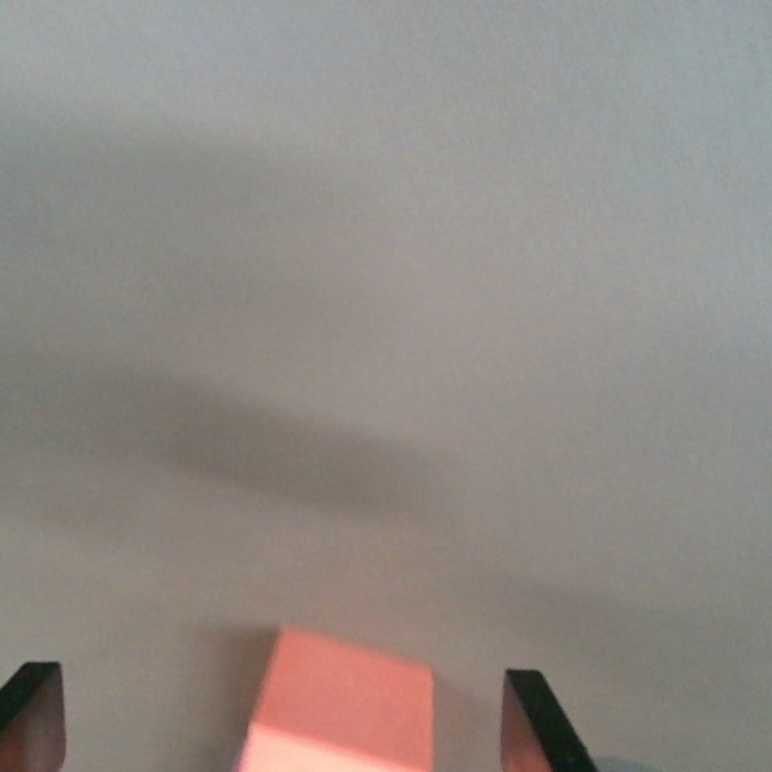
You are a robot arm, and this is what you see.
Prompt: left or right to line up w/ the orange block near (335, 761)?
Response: It's right for the orange block near (335, 761).

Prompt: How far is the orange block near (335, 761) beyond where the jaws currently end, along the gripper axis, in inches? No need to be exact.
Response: Around 3 in to go.

